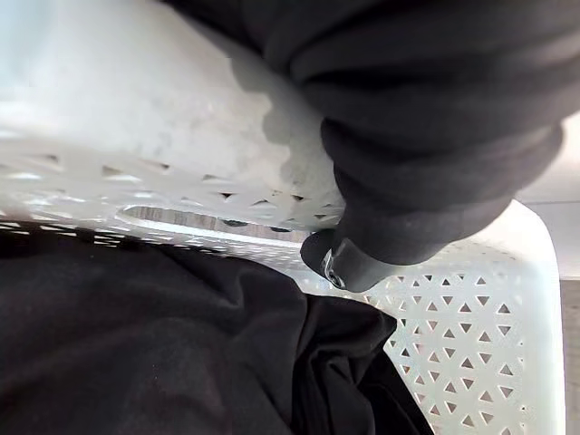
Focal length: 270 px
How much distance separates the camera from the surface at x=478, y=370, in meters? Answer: 0.180
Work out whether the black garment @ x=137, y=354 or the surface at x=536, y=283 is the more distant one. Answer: surface at x=536, y=283
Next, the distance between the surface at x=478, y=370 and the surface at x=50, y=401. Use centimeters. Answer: 22.9
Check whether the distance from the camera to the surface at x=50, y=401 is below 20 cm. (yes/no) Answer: Yes.
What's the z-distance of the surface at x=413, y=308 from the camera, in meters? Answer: 0.202
